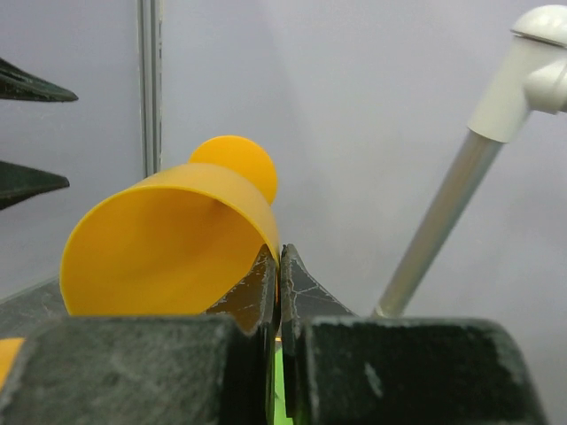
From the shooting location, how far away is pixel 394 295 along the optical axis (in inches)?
10.37

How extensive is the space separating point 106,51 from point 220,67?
0.236 meters

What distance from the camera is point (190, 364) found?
3.2 centimetres

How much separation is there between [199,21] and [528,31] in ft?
1.865

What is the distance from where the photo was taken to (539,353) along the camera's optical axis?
0.418m

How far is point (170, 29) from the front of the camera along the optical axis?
65.5 cm

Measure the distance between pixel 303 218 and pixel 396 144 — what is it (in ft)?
0.662

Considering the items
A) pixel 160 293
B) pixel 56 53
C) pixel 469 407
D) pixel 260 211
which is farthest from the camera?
pixel 56 53

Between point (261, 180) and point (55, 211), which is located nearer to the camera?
point (261, 180)

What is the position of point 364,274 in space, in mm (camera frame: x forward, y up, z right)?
(536, -94, 126)

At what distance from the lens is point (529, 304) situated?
1.329 feet

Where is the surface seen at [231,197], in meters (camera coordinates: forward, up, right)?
(0.125, 0.006, -0.019)

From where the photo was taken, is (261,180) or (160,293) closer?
(160,293)

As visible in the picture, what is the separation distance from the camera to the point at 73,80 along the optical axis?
2.056 feet

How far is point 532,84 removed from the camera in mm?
167

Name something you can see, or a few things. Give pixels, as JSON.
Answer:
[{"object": "wine glass", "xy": [160, 252]}]

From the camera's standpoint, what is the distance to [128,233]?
152 mm

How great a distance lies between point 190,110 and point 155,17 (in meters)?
0.188
